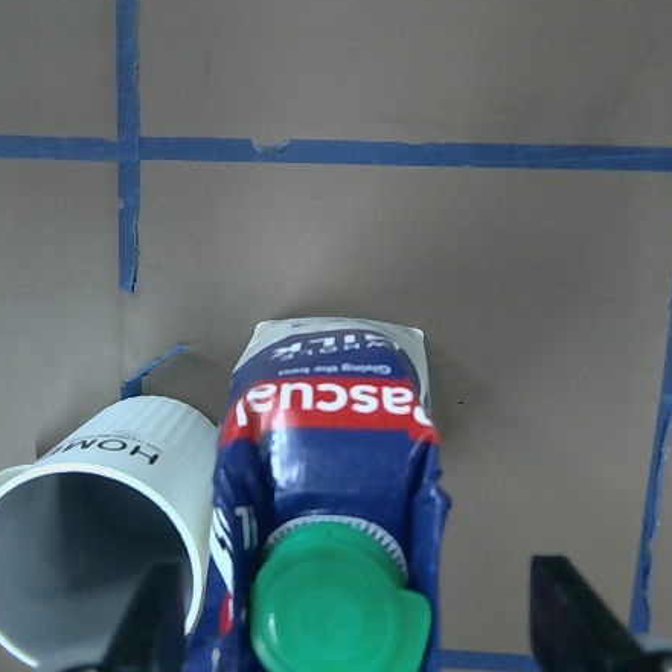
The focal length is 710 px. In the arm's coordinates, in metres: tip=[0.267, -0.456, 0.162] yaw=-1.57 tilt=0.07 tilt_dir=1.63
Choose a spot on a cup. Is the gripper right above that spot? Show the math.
Cup: pixel (49, 547)
Where the gripper would land: (353, 585)
Gap right in the image ≈ -0.129 m
Gap up in the image ≈ -0.047 m, ignoring height (the point only appears above the landing spot because of the viewpoint)
Image right, in the arm's axes = (cos(yaw), sin(yaw)) = (cos(-1.57), sin(-1.57)) = (0.001, -1.000)
Image up, in the arm's axes = (-sin(yaw), cos(yaw)) = (1.000, 0.001)
Move = gap right × image right + gap up × image up = -0.129 × (0.001, -1.000) + (-0.047) × (1.000, 0.001) = (-0.047, 0.129) m
Goal = tip + move = (0.267, -0.456) + (-0.047, 0.129) = (0.220, -0.327) m
Length of the move = √((-0.047)² + 0.129²) = 0.137 m
Lined up (within 0.02 m)? 0.137 ≥ 0.02, so no
